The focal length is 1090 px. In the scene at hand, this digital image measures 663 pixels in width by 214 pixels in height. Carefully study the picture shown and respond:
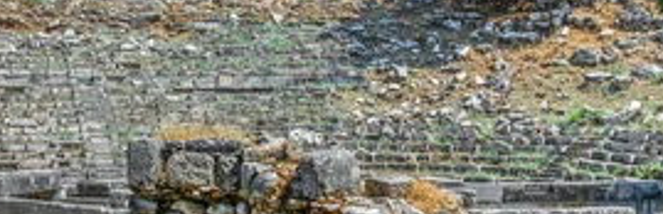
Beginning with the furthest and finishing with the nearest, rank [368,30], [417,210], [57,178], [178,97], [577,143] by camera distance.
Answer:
1. [368,30]
2. [178,97]
3. [577,143]
4. [57,178]
5. [417,210]

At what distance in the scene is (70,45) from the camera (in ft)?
82.1

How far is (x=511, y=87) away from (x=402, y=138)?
3.67m

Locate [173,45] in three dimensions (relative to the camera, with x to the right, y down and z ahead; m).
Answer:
(-3.69, -1.44, 25.37)

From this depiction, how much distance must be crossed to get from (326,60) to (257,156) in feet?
53.6

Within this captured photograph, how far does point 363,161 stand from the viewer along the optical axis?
18.7 metres

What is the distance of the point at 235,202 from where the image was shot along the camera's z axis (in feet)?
27.2

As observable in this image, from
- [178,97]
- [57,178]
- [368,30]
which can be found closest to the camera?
[57,178]

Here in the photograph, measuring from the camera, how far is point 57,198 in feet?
47.9

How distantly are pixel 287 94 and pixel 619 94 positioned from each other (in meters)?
6.47

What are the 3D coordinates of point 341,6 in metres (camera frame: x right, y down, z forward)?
(0.25, -2.66, 28.75)

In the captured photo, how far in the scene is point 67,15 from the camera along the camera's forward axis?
27.4 m

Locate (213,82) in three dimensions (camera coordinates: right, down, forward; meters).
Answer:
(-2.46, -0.51, 22.64)

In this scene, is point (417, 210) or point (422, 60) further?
point (422, 60)

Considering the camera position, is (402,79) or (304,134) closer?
(304,134)

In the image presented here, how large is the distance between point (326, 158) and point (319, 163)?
0.20ft

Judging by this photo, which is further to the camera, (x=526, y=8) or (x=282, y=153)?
(x=526, y=8)

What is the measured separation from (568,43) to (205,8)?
9200 millimetres

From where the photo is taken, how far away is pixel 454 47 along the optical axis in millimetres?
25092

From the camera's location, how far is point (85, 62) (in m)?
23.8

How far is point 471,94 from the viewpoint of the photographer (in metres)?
22.1

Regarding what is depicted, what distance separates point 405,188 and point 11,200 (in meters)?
5.93

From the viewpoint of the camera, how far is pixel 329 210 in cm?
763
